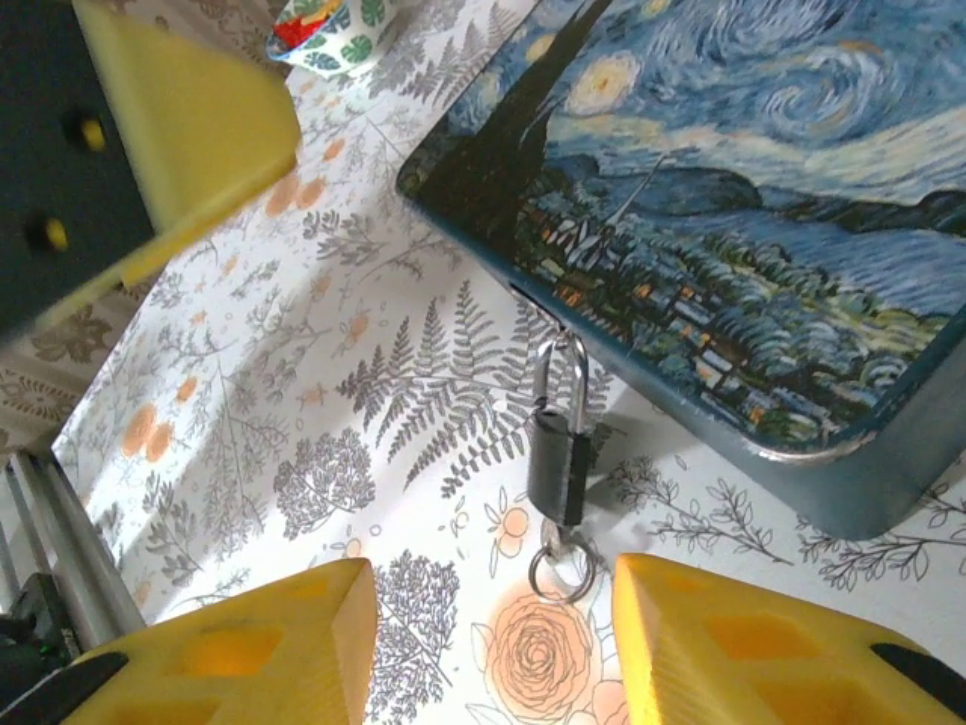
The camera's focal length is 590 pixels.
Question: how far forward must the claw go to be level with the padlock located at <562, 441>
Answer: Roughly 7.9 centimetres.

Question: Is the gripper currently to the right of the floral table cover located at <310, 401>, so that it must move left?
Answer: Yes

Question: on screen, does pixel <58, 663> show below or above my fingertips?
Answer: Pixel <58, 663> appears below the fingertips in the picture.

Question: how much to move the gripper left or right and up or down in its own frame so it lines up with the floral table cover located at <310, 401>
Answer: It's 9.5 centimetres to the left and 8.1 centimetres down in the gripper's frame.

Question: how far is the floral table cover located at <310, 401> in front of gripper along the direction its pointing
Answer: I'd say 20.9 centimetres.

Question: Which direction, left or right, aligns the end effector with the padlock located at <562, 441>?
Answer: Easy: right.

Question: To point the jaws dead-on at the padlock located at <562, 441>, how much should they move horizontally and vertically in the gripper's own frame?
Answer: The in-plane displacement from the gripper axis to the padlock located at <562, 441> amounts to 2.2 centimetres to the right and 2.4 centimetres down.

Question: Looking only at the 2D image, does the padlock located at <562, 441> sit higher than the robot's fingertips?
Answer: Yes.

